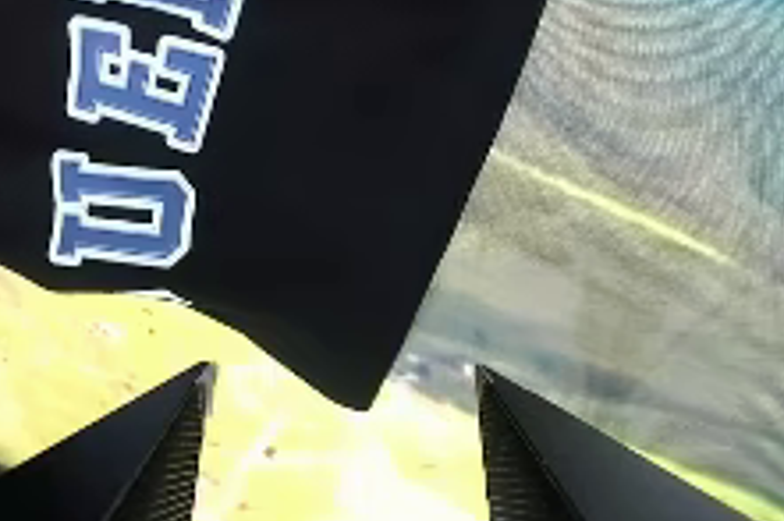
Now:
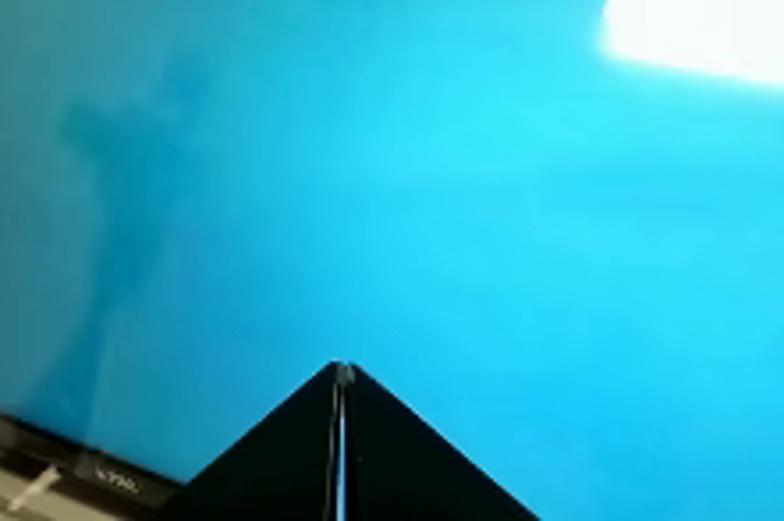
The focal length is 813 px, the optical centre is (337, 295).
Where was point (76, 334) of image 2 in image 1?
out of view
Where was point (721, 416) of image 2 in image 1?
out of view
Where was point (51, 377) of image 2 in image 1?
out of view
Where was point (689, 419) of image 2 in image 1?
out of view
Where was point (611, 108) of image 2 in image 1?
out of view
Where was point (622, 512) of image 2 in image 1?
out of view
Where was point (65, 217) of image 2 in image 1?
out of view
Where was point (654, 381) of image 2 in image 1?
out of view
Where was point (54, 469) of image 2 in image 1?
out of view
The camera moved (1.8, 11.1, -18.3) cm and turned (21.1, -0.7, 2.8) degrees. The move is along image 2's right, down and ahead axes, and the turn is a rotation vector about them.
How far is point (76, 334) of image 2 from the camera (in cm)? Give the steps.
Match in image 1: out of view, so can't triangulate
Depth by eye ≈ 49.1 cm
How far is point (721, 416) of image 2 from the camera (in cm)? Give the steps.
Match in image 1: out of view, so can't triangulate
Depth by eye ≈ 38.4 cm
